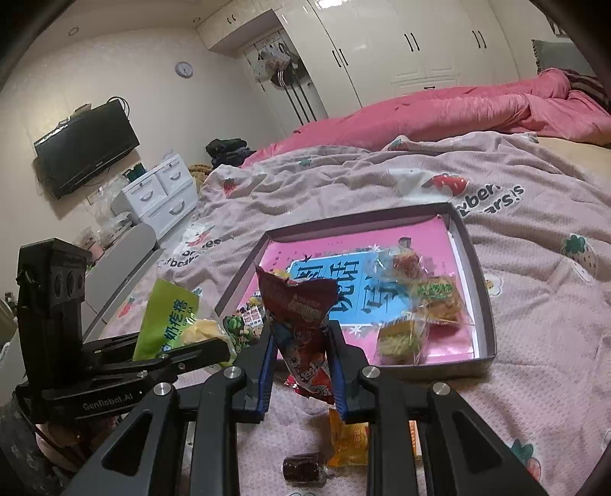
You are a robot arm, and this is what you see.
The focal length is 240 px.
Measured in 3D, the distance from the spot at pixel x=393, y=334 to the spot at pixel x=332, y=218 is 23 centimeters.
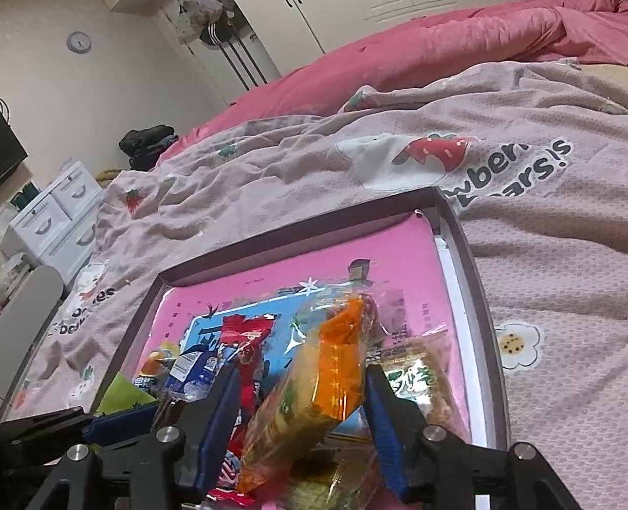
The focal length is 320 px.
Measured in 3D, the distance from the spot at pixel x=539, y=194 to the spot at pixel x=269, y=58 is 323 centimeters.
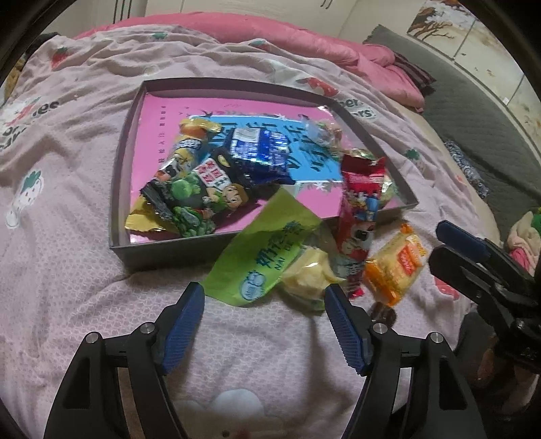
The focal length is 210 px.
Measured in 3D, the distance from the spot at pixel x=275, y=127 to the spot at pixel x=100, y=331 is 26 centimeters.
